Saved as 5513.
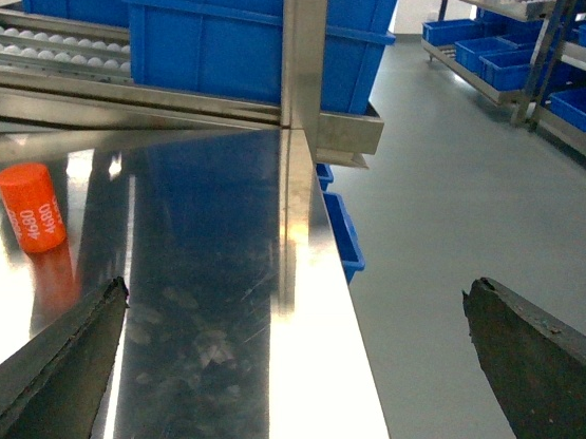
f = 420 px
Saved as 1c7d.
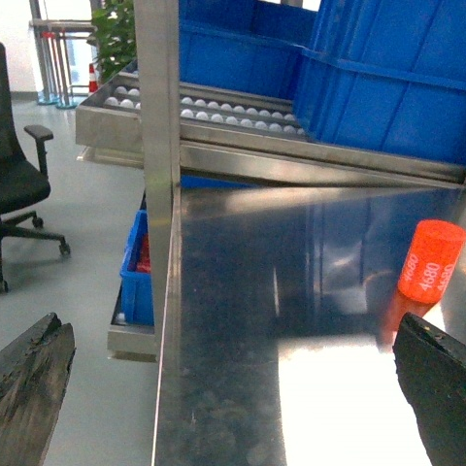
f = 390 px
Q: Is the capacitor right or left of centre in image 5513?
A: left
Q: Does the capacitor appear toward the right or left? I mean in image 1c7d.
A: right
